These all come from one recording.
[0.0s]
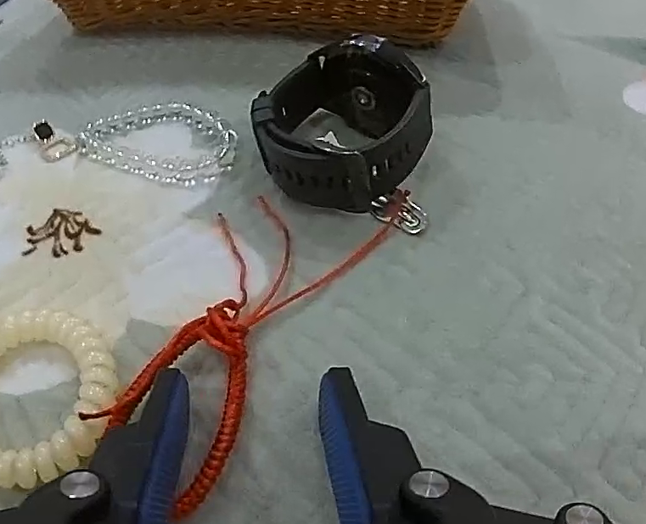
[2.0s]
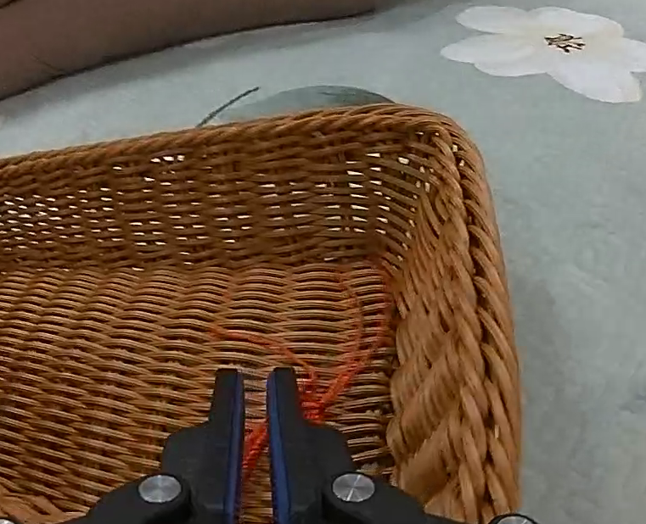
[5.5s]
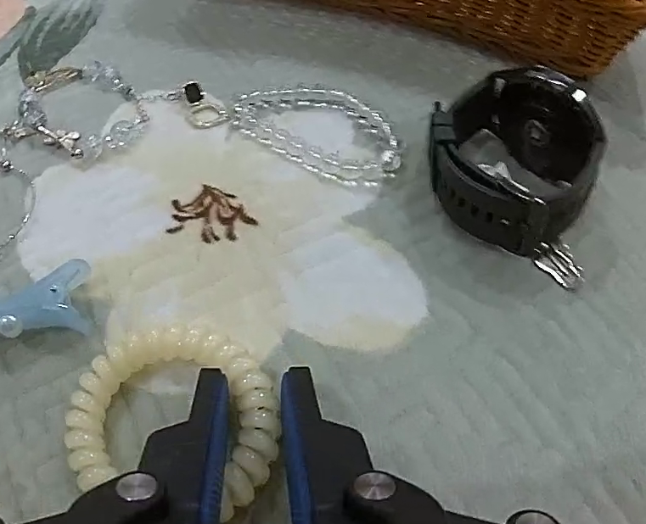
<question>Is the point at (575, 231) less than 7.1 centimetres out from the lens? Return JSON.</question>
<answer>{"result": false}</answer>
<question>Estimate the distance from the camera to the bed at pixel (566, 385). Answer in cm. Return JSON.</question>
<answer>{"result_cm": 13.8}</answer>
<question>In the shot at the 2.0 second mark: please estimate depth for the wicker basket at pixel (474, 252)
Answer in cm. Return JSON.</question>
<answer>{"result_cm": 14.5}</answer>
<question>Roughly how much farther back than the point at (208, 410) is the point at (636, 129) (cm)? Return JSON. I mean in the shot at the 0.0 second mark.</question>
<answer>{"result_cm": 10.3}</answer>
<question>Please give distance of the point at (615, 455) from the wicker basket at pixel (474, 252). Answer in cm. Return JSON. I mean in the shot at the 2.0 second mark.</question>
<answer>{"result_cm": 9.2}</answer>
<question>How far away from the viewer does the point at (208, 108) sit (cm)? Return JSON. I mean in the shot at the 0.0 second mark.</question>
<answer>{"result_cm": 22.1}</answer>
